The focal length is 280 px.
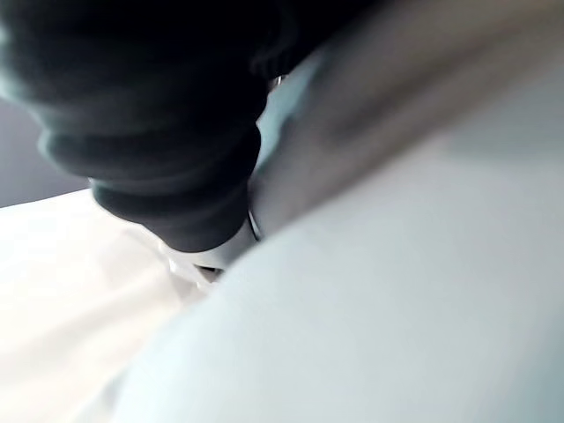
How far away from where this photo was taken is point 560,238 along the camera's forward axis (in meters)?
0.097

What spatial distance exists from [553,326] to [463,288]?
28mm

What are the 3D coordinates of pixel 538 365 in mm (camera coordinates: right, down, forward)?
(91, 47, 92)

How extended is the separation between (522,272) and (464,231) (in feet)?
0.075

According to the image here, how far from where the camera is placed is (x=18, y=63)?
3.73 inches

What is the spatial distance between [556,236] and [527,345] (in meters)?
0.039

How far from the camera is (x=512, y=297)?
0.329 feet

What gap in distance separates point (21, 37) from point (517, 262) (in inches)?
7.36

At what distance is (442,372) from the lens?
106mm

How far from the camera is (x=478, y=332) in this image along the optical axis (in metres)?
0.103

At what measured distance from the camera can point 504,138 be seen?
0.109 m

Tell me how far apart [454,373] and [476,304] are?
0.027 metres

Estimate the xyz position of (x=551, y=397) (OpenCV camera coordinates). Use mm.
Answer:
(92, 56, 88)

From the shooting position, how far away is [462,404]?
0.330 ft

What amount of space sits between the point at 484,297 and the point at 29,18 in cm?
18.2

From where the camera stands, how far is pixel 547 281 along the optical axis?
3.77 inches

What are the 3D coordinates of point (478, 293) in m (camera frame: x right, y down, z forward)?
(0.080, 0.026, 0.106)

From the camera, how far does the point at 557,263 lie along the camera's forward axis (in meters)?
0.096
